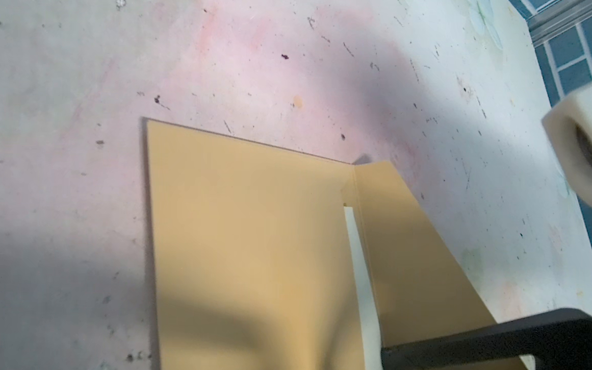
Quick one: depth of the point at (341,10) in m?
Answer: Around 0.23 m.
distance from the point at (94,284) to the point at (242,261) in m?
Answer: Around 0.05 m.
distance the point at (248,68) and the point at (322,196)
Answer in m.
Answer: Around 0.06 m.
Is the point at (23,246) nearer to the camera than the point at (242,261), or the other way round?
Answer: The point at (23,246).
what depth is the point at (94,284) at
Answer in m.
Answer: Around 0.09 m.
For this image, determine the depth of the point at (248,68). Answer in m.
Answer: Around 0.16 m.
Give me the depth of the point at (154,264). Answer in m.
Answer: Around 0.10 m.
